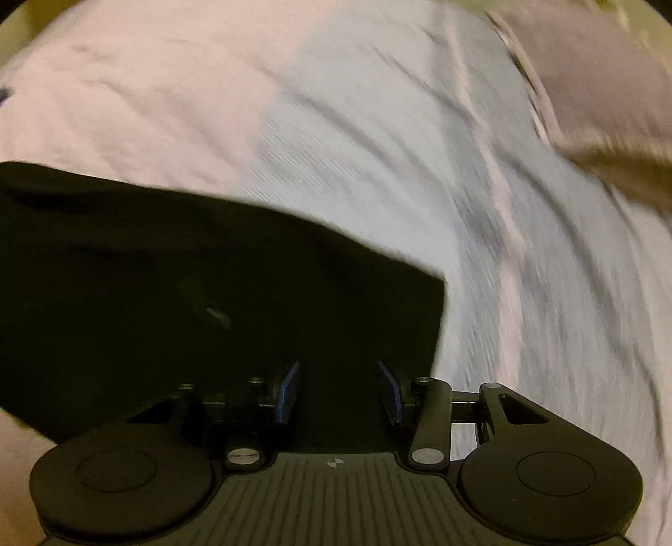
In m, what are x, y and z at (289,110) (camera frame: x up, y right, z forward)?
(0.188, -0.038, 0.285)

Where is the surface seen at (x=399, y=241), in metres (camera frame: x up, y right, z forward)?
(0.039, 0.059, 0.242)

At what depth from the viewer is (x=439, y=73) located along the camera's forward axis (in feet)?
1.123

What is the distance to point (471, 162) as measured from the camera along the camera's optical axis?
280mm

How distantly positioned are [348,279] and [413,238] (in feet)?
0.211

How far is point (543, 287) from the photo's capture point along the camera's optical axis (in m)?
0.237

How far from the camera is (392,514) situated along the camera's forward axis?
41 mm

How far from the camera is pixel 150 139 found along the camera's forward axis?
0.266m

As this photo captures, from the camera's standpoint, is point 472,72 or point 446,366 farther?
point 472,72

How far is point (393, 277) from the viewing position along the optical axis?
0.761 ft

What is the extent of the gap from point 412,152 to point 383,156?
33 mm

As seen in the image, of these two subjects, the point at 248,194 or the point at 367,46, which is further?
the point at 367,46

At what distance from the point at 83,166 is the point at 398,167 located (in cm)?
34.6

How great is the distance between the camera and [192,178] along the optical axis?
0.252m

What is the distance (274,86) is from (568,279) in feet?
1.245

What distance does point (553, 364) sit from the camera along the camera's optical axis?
8.40 inches

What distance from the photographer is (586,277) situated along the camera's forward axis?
24.5 centimetres

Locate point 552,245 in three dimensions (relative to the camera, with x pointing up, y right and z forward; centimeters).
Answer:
(4.6, 23.1, 25.4)

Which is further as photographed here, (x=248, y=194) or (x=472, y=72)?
(x=472, y=72)

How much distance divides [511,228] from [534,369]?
133 millimetres

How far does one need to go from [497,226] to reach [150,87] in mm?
445
